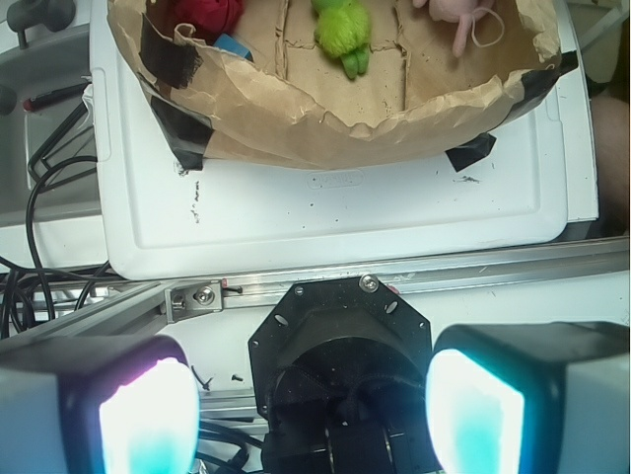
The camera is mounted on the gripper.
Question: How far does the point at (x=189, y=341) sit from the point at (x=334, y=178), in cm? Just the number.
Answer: 19.9

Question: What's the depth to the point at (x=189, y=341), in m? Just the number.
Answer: 0.298

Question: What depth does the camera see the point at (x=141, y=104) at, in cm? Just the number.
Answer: 29.0

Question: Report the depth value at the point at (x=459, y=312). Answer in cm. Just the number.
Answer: 28.9

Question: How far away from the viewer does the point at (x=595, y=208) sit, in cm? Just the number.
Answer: 27.9

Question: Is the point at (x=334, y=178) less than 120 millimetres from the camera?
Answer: no

